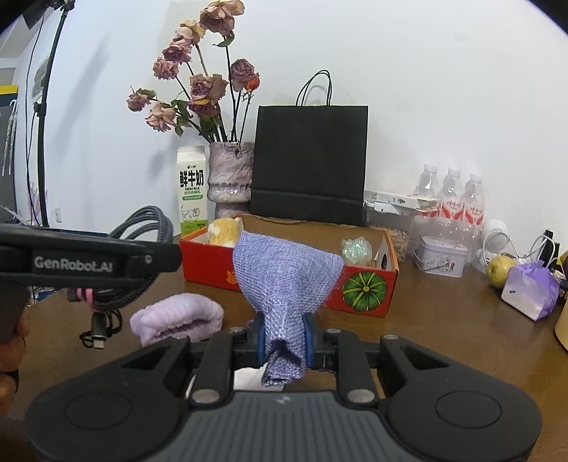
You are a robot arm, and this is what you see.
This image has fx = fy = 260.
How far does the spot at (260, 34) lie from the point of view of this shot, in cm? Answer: 55.2
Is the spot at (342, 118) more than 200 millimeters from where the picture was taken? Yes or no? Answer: yes
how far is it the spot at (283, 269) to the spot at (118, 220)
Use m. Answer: 1.064
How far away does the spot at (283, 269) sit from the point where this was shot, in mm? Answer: 152
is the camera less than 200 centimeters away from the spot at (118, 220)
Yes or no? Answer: yes
